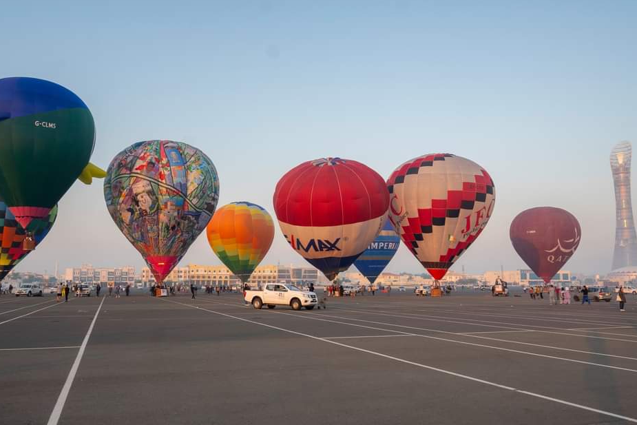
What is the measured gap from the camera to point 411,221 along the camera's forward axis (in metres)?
56.3

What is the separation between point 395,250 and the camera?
75093mm

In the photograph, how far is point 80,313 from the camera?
31158 millimetres

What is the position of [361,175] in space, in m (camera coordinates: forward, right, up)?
(52.52, 3.99, 3.48)

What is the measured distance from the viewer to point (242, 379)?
10199 millimetres

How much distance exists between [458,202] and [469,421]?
159 feet

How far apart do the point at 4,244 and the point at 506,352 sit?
6057 centimetres

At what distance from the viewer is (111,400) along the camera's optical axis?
830cm

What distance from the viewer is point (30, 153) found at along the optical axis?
3524cm

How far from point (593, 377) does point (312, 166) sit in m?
44.0

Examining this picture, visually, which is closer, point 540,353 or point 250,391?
point 250,391

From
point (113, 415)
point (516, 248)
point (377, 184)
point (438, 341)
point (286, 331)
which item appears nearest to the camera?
point (113, 415)

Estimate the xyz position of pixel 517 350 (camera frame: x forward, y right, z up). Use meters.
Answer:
(14.30, 5.06, -3.52)

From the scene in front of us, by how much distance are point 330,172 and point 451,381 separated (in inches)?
1669

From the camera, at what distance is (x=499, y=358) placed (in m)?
12.9

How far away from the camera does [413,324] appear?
22692mm

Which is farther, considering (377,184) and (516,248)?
(516,248)

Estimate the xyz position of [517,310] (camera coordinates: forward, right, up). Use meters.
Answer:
(34.68, 12.25, -6.03)

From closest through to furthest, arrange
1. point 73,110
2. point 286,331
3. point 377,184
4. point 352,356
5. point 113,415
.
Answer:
point 113,415 → point 352,356 → point 286,331 → point 73,110 → point 377,184

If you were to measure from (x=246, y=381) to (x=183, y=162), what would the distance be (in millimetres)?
48884

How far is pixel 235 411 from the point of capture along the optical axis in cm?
766

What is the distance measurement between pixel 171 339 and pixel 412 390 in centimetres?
990

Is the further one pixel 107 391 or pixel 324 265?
pixel 324 265
